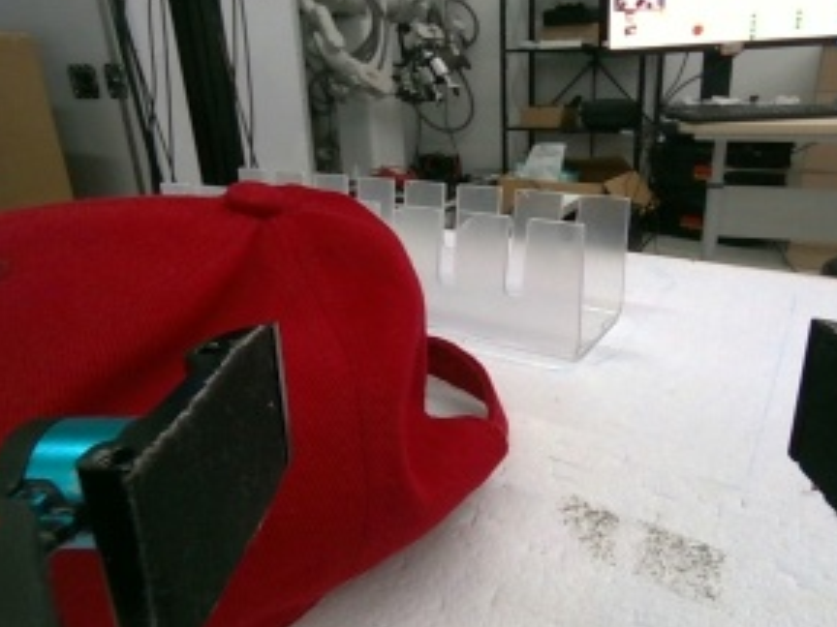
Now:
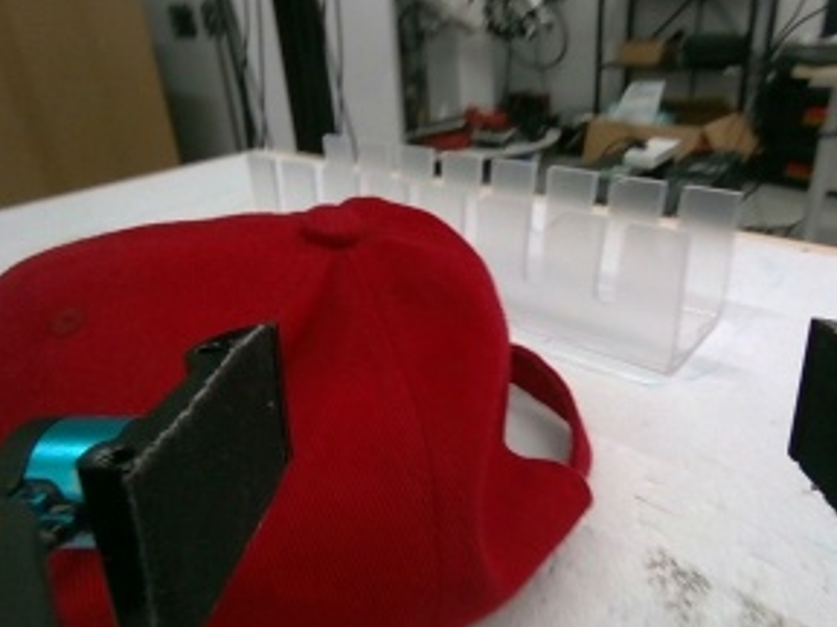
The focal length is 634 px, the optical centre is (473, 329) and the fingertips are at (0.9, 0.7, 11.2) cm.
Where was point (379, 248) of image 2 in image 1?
[301, 219]
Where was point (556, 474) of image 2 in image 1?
[474, 425]
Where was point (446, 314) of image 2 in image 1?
[364, 273]
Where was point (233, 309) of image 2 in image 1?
[161, 269]
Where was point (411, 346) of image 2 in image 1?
[333, 298]
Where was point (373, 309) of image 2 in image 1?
[297, 268]
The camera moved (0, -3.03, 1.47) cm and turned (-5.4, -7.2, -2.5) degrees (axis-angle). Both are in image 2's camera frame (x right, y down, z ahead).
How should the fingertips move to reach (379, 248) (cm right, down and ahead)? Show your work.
Same point in image 1: (301, 219)
Lens distortion: small
Without the rotation = (301, 219) rotated by (5.4, 7.2, 2.5) degrees = (388, 154)
Disparity in y = 154 − 248 = -94 px
Pixels from centre = 154 − 329 = -175 px
Depth = (focal length × move down − pixels from centre × move ahead) ÷ disparity = (634 × (-3.03) − (-175) × 1.47) ÷ (-94) = (-1921.02 − (-257.25)) ÷ (-94) = -1663.77 ÷ (-94) = 17.7 cm
Right of the camera = (x − centre x) × depth ÷ focal length = (379 − 473) × 17.7 ÷ 634 = -2.6 cm
Down from the camera = (y − centre y) × depth ÷ focal length = (248 − 329) × 17.7 ÷ 634 = -2.3 cm
From the fingertips = (right, down, depth) − fingertips = (-2.6, -2.3, 17.7) − (0.9, 0.7, 11.2) = (-3.5, -3.0, 6.5) cm
If I closed now, would that point be between the fingertips? no
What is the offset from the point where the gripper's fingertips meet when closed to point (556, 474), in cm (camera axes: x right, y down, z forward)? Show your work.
Same point in image 1: (474, 425)
Lens distortion: small
Without the rotation = (474, 425) rotated by (5.4, 7.2, 2.5) degrees = (551, 367)
Disparity in y = 367 − 474 = -107 px
Pixels from centre = 367 − 329 = 38 px
Depth = (focal length × move down − pixels from centre × move ahead) ÷ disparity = (634 × (-3.03) − 38 × 1.47) ÷ (-107) = (-1921.02 − 55.86) ÷ (-107) = -1976.88 ÷ (-107) = 18.5 cm
Right of the camera = (x − centre x) × depth ÷ focal length = (556 − 473) × 18.5 ÷ 634 = 2.4 cm
Down from the camera = (y − centre y) × depth ÷ focal length = (474 − 329) × 18.5 ÷ 634 = 4.2 cm
From the fingertips = (right, down, depth) − fingertips = (2.4, 4.2, 18.5) − (0.9, 0.7, 11.2) = (1.5, 3.5, 7.3) cm
If I closed now, would that point be between the fingertips? no
